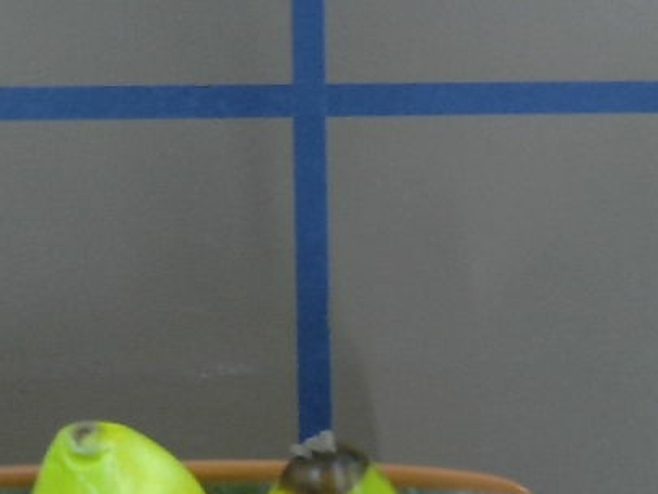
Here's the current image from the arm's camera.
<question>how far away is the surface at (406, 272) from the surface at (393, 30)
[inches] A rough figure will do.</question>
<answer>My estimate is 3 in.</answer>
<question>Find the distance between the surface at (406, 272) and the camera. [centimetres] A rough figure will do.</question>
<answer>24 cm, roughly.</answer>
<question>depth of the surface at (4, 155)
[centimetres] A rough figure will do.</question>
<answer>Approximately 24 cm.</answer>
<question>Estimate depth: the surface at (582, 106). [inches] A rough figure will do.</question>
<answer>Looks like 10 in.</answer>
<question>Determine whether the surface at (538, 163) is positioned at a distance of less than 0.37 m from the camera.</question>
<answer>yes</answer>
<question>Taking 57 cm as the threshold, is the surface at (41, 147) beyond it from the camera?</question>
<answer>no</answer>
